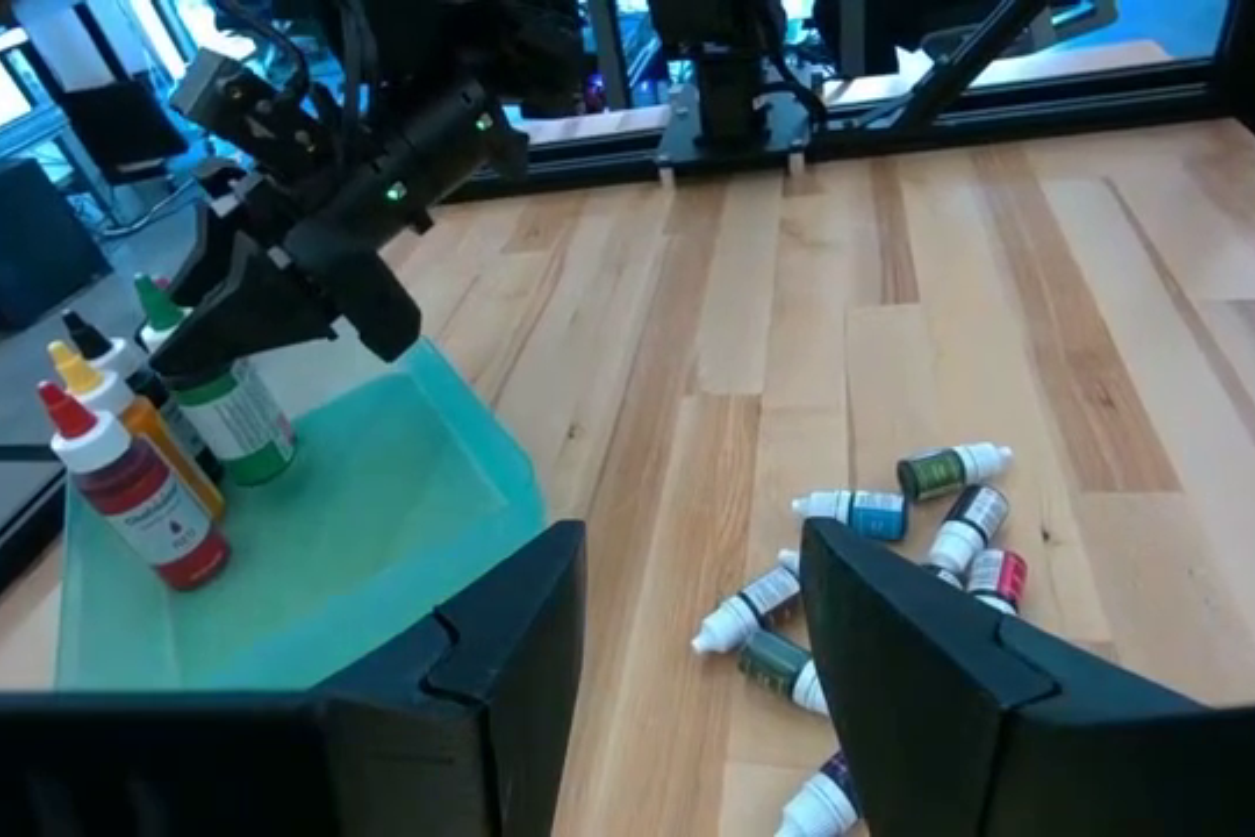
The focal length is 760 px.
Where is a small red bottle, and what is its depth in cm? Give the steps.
Location: (126, 480)
Opposite edges: (39, 385), (213, 576)
Span in pixels = √((213 − 39)² + (576 − 385)²) = 258 px
True span ≈ 11.9 cm
Depth = focal length × true span ÷ span in pixels = 760 × 11.9 ÷ 258 = 35.1 cm
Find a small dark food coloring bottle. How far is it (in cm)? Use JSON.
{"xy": [777, 663], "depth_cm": 26.7}
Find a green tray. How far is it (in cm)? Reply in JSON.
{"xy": [400, 508], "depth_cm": 39.4}
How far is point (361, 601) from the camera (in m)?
0.27
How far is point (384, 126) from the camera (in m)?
0.35
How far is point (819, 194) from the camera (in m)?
0.57
